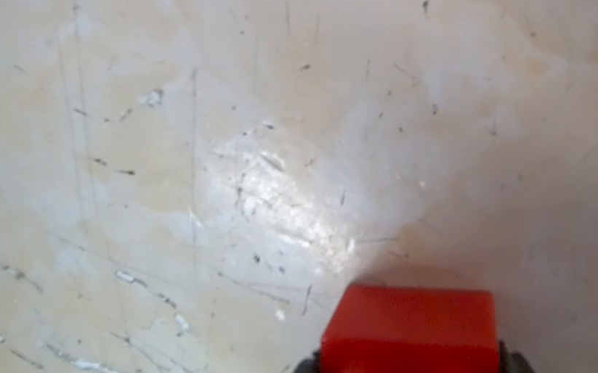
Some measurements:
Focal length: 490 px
**Question:** Can you tell how far the surface at 335,347 is from the camera?
**Answer:** about 9.3 cm

**Question:** Can you tell how far the surface at 144,305 is from the camera?
**Answer:** about 13.0 cm

**Question:** Can you tell how far the surface at 458,246 is from the camera?
**Answer:** about 10.0 cm

**Question:** Can you tell how far the surface at 251,277 is from the camera?
**Answer:** about 11.9 cm

**Question:** Can you tell how far the surface at 502,104 is from the camera?
**Answer:** about 9.0 cm

**Question:** Can you tell how far the surface at 329,160 is from the camera?
**Answer:** about 10.6 cm

